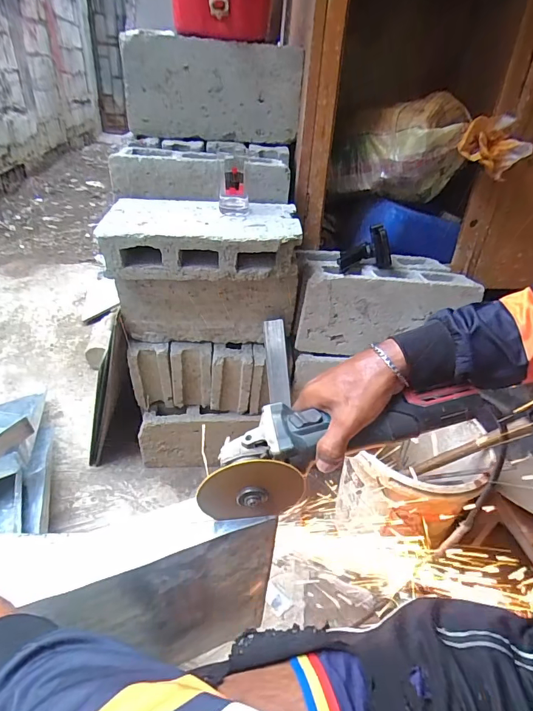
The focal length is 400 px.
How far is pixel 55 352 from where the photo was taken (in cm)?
153.5

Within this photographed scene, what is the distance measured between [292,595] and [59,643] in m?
0.74

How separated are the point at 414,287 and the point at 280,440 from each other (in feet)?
2.04

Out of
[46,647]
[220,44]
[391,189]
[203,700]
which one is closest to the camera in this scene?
[203,700]

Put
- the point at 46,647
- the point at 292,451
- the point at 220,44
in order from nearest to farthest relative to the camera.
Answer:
1. the point at 46,647
2. the point at 292,451
3. the point at 220,44

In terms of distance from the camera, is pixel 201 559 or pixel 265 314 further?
pixel 265 314

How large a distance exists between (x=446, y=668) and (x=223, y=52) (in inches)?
41.83

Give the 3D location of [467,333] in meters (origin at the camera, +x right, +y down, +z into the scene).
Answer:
(0.179, -0.019, 0.354)

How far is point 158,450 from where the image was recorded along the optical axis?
107.8 cm

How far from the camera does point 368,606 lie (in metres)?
0.84

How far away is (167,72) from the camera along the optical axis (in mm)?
861

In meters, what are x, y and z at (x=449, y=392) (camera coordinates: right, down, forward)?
(0.183, 0.037, 0.396)

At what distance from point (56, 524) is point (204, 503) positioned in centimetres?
78.2

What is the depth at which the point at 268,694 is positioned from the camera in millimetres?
312

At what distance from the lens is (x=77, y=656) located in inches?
9.09

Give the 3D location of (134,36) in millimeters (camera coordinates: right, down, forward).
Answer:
(-272, -656, 818)

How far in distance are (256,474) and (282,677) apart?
16.3cm

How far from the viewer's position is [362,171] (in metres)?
1.03

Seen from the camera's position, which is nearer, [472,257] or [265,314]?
[265,314]

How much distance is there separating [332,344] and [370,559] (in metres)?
0.49

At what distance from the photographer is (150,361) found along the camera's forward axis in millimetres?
946

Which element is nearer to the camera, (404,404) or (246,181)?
(404,404)

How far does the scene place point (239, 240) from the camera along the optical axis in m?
0.75
